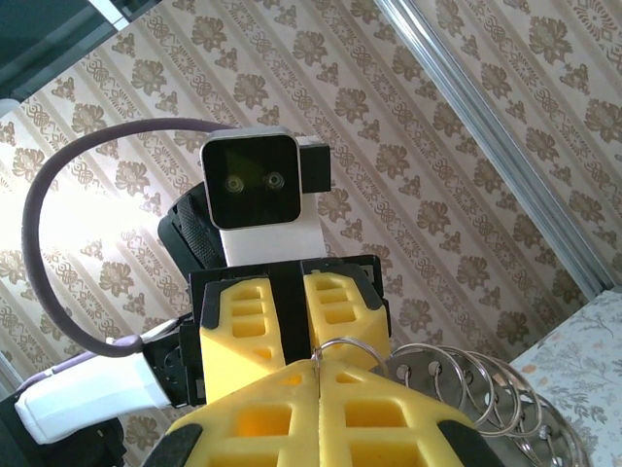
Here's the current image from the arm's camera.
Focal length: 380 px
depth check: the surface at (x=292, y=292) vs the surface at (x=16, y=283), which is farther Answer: The surface at (x=16, y=283).
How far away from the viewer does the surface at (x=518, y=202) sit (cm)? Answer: Roughly 74.9 cm.
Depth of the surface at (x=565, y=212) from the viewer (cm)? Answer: Roughly 71.7 cm.
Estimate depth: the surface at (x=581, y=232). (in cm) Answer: Roughly 71.0 cm.
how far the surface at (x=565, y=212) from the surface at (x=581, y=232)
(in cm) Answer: Roughly 4.7 cm.
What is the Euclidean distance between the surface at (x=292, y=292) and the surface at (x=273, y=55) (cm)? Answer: Roughly 66.9 cm.
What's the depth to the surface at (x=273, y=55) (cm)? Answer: Roughly 73.0 cm.
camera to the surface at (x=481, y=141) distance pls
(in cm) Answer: Roughly 73.7 cm.
